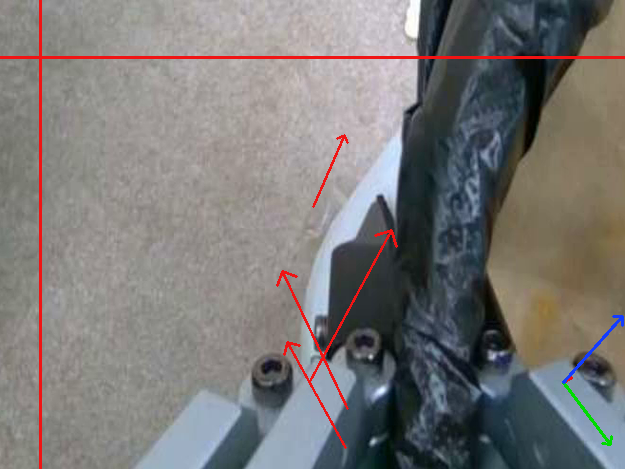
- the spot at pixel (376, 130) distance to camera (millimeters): 499
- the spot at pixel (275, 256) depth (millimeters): 432
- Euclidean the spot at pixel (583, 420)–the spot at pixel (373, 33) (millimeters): 487
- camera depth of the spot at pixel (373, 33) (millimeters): 519
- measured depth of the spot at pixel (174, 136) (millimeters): 416
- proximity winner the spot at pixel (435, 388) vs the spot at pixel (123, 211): spot at pixel (435, 388)
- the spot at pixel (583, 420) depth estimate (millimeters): 72
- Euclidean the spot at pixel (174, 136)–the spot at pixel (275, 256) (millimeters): 119
